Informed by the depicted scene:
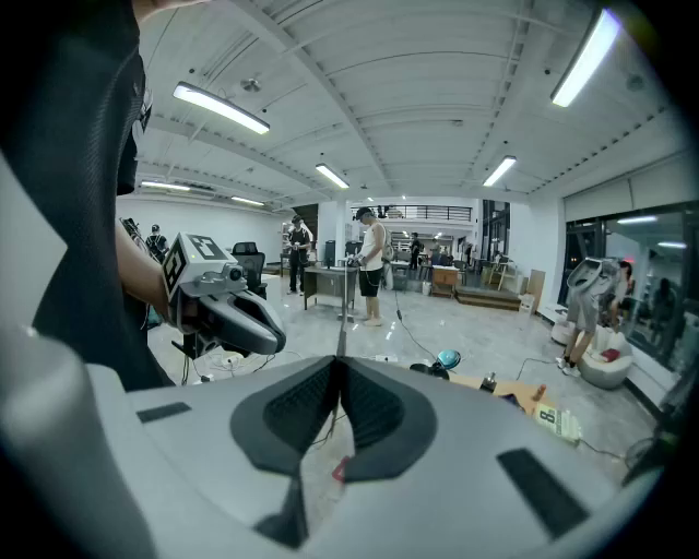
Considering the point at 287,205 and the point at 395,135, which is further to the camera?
the point at 287,205

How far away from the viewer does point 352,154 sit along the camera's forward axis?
255.5 cm

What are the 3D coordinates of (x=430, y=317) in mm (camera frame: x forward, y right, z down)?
(2599, 1486, 652)

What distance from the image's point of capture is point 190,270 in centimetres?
15.1

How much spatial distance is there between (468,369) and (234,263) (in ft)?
6.53

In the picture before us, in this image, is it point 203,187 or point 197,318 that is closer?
point 197,318

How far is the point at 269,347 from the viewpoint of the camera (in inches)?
6.10

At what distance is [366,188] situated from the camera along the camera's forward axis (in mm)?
3774

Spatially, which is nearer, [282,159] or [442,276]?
[282,159]

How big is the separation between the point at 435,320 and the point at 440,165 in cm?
293.2

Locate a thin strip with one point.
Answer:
(341, 334)

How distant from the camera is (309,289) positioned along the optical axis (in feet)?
9.21

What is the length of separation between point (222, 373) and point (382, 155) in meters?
3.84

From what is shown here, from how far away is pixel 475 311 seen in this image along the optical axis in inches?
107.65

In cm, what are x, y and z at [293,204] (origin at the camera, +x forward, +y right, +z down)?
(475.5, -157.8, -231.8)

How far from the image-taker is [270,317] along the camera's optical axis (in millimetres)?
191

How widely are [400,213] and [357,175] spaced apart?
6.502 feet

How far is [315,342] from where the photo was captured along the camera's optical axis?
6.007 ft
